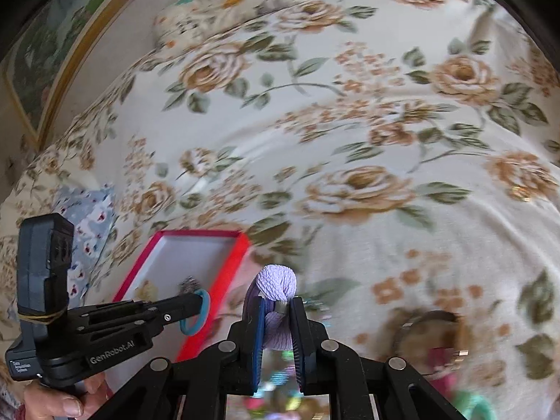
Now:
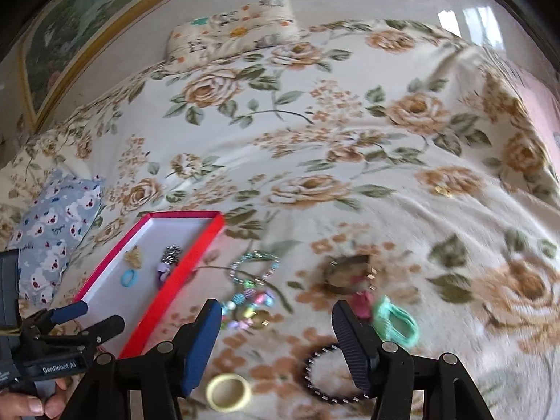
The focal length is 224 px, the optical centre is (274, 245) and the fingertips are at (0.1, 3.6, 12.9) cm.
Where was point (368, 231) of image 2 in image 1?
[448, 265]
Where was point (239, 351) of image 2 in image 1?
out of view
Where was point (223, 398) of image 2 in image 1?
out of view
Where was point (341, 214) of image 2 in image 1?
[409, 234]
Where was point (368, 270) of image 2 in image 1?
[455, 337]
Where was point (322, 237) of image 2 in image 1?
[386, 275]
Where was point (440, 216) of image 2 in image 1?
[526, 236]
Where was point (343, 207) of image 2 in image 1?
[409, 221]
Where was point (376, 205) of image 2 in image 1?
[451, 219]
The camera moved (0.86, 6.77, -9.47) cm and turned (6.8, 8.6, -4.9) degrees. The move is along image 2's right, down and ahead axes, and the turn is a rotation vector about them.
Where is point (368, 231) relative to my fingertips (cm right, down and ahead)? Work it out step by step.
Match in image 1: (448, 265)
Lens distortion: too large to triangulate
Depth ≈ 26.9 cm
Right of the camera ≈ 12.0 cm
Down from the camera ≈ -1.8 cm
From the fingertips = (right, down, depth) - fingertips = (12.0, -1.8, 26.9) - (0.1, 3.6, 12.9) = (11.9, -5.4, 14.0) cm
Would the fingertips close on that exact spot? no
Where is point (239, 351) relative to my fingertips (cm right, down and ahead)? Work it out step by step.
Match in image 1: out of view, so can't triangulate
Depth ≈ 19.0 cm
Right of the camera ≈ -3.2 cm
Down from the camera ≈ 9.9 cm
From the fingertips = (right, down, depth) - fingertips = (-3.2, 9.9, 19.0) - (0.1, 3.6, 12.9) = (-3.3, 6.3, 6.1) cm
Would the fingertips close on that exact spot? no
